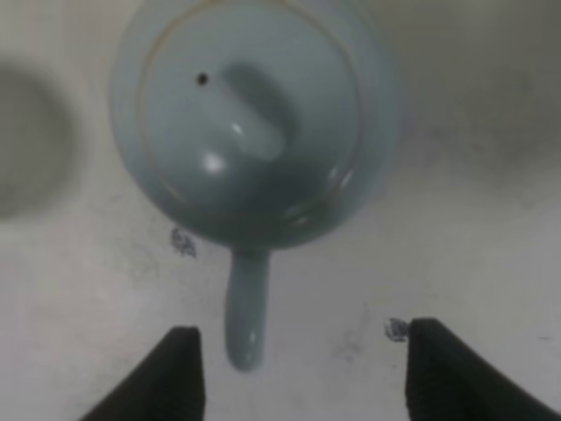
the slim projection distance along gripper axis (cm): 7.2
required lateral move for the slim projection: left
